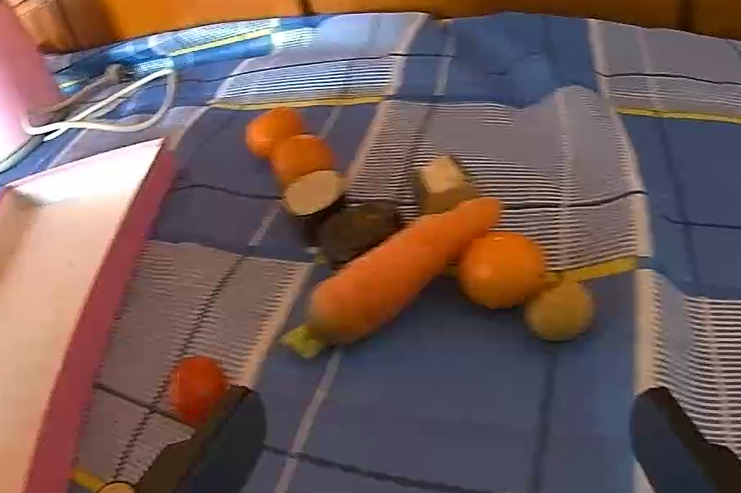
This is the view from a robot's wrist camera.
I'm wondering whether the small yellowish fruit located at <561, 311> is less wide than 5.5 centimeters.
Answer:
Yes
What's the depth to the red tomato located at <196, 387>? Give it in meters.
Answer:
Roughly 0.186 meters
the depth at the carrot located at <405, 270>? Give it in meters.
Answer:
Roughly 0.215 meters
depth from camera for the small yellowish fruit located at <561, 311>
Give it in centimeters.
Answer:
Roughly 20.3 centimeters
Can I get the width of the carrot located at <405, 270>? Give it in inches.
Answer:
Roughly 1.1 inches
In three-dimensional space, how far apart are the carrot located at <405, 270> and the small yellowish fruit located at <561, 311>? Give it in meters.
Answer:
Roughly 0.068 meters
